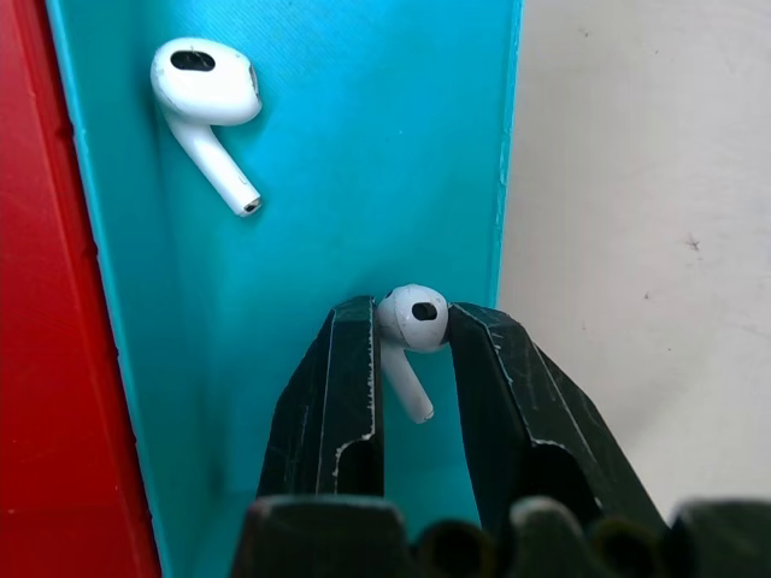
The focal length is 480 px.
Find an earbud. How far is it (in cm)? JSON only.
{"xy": [205, 81], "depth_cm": 8.2}
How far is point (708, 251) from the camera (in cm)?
12.4
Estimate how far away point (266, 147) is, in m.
0.095
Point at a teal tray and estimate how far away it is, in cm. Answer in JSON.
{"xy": [374, 153], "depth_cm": 10.0}
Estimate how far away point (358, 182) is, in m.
0.101
